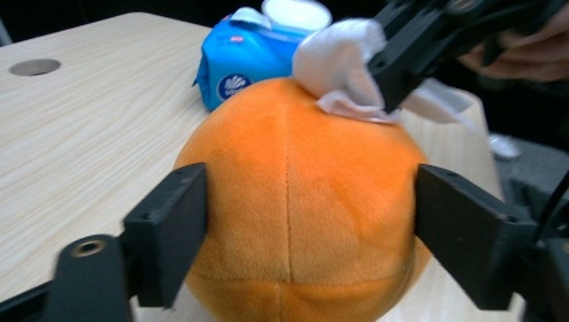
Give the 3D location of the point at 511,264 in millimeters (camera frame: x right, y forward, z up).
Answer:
(51, 65, -23)

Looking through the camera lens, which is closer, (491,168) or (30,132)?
(30,132)

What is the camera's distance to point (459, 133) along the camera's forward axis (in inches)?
12.80

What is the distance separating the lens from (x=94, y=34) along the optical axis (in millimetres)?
440

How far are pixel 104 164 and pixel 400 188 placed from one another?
23.6 centimetres

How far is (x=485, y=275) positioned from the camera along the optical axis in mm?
68

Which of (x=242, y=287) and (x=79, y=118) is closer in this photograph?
(x=242, y=287)

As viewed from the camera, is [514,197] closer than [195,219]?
No

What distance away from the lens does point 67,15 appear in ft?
4.42

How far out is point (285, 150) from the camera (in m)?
0.08

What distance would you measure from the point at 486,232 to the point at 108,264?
0.08 m

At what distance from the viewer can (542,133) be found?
1281 millimetres

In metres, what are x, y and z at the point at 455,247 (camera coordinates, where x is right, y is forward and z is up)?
(0.045, 0.076, -0.023)

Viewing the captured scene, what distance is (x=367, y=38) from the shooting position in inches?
3.49

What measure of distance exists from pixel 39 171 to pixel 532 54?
1.105ft

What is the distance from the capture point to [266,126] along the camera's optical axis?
8.7 cm

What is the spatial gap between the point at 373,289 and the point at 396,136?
50 mm
